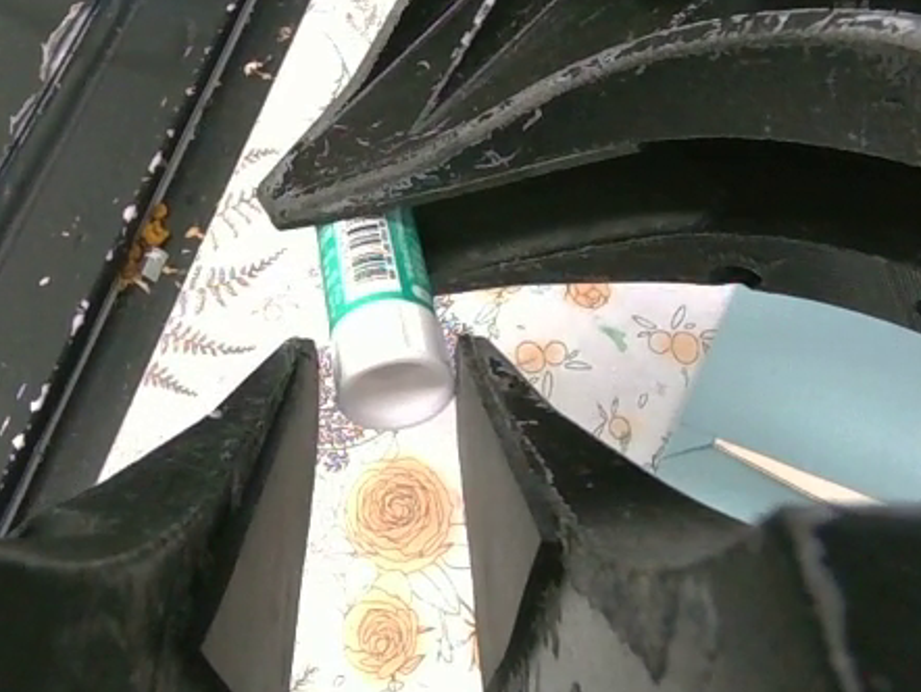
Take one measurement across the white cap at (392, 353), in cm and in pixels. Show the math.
Physical size ≈ 2.1 cm
Edge pixels: (392, 301), (392, 428)
Apparent size = 428 − 301 = 127 px
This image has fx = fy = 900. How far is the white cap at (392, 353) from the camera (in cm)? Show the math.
Depth = focal length × physical size ÷ apparent size = 900 × 2.1 ÷ 127 = 14.9 cm
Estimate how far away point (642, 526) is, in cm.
7.3
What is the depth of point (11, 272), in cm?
36.1
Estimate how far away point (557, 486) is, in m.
0.084
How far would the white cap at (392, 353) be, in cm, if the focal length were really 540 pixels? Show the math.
Depth = focal length × physical size ÷ apparent size = 540 × 2.1 ÷ 127 = 8.9 cm
